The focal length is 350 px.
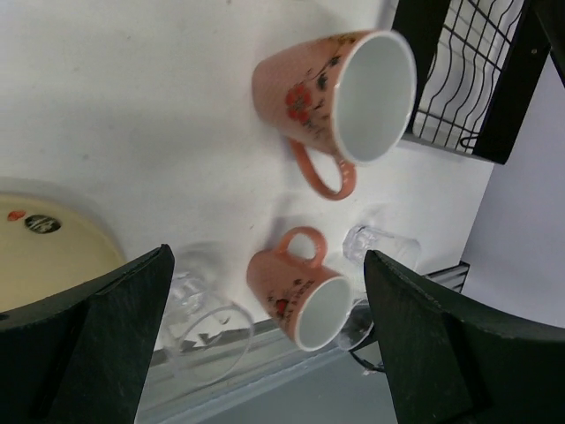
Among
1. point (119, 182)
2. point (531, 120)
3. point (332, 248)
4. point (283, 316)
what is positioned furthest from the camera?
point (531, 120)

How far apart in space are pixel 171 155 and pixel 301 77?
0.107 meters

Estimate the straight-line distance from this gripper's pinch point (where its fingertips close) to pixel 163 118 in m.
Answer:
0.142

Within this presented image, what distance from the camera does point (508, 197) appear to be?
0.676 meters

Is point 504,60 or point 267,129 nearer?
point 267,129

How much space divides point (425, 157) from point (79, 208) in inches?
16.60

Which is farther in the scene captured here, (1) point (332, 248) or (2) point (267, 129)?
(1) point (332, 248)

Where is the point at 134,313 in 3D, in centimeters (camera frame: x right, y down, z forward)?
(-4.7, 3.2, 11.1)

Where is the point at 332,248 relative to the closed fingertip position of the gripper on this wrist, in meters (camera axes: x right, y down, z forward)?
(0.066, 0.023, 0.261)

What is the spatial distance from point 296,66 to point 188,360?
0.270m

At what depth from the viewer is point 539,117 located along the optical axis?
0.631 metres

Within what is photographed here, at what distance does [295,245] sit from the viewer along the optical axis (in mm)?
366

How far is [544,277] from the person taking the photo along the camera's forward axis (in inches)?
25.16

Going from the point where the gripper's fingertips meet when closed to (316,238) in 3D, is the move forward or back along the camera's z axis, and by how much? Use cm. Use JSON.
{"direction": "forward", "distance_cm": 13.2}

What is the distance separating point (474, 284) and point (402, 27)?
0.619 metres

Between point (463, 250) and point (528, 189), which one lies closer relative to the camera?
point (528, 189)

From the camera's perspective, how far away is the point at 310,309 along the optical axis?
0.314 meters

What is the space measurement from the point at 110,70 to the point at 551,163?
72.5cm

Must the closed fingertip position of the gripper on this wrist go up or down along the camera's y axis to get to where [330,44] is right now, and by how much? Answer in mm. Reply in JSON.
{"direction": "up", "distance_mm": 117}

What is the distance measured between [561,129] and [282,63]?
62.3 centimetres

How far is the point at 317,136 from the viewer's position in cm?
21.6

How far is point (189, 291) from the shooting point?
0.969 feet

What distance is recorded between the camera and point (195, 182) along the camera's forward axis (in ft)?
0.880

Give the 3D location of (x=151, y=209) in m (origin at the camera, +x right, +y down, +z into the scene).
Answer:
(-0.095, -0.003, 0.253)

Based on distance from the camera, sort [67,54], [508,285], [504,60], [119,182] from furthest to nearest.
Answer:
[508,285] > [504,60] > [119,182] > [67,54]

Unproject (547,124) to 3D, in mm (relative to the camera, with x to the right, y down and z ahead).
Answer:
(486, -164, 622)

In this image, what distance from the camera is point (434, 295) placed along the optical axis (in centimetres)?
9.2
